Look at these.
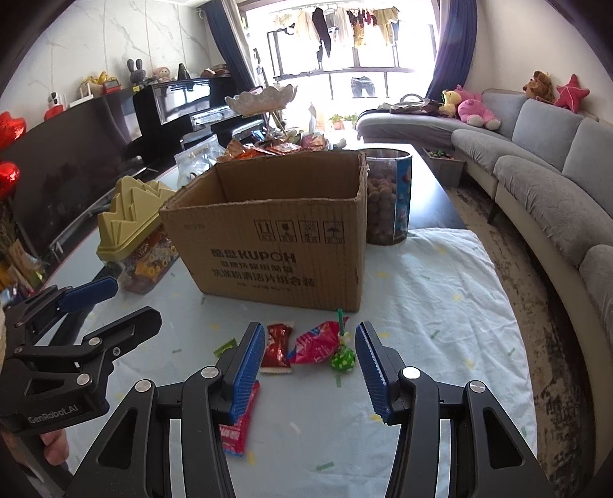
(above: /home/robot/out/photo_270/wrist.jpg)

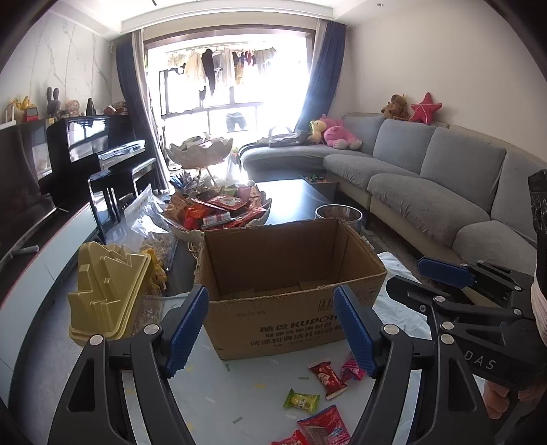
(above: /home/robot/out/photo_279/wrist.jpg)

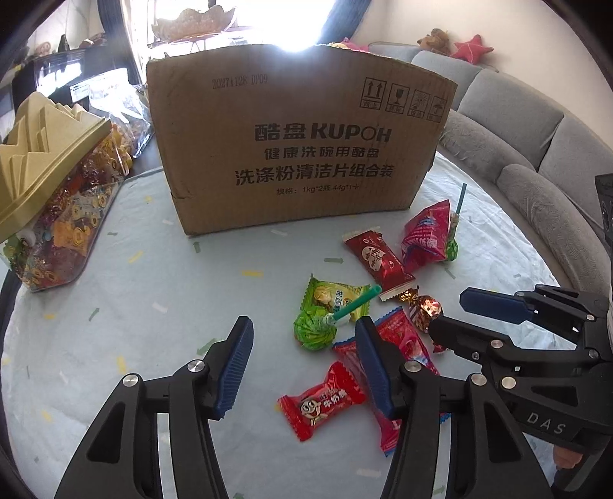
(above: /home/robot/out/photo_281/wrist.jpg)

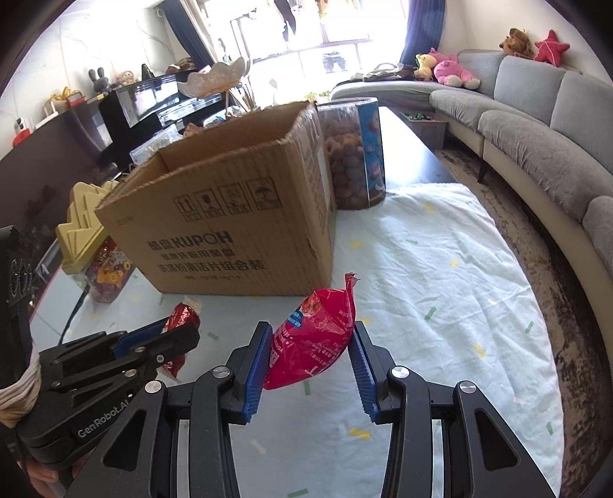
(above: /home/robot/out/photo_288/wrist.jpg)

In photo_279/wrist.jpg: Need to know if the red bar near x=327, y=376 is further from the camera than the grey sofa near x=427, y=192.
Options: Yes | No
No
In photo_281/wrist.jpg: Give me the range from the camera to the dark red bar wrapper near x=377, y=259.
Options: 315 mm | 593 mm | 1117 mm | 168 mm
168 mm
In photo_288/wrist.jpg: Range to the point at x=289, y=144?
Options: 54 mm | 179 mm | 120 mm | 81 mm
120 mm
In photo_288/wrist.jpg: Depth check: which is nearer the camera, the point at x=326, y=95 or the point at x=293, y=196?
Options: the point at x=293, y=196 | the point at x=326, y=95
the point at x=293, y=196
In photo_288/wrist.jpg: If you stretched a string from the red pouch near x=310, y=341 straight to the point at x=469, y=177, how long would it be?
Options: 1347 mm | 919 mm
1347 mm
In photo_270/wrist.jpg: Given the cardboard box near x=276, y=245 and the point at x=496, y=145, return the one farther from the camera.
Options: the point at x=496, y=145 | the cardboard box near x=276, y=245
the point at x=496, y=145
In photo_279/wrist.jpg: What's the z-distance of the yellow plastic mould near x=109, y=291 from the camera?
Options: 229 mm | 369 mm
229 mm
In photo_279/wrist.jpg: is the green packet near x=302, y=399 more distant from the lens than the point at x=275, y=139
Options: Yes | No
No
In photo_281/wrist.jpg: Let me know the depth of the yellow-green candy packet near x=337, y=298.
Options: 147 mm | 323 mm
147 mm
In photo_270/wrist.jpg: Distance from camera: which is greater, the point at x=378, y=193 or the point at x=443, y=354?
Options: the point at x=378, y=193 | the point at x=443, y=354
the point at x=378, y=193
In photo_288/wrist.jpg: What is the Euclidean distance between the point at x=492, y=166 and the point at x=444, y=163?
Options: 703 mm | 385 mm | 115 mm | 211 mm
385 mm
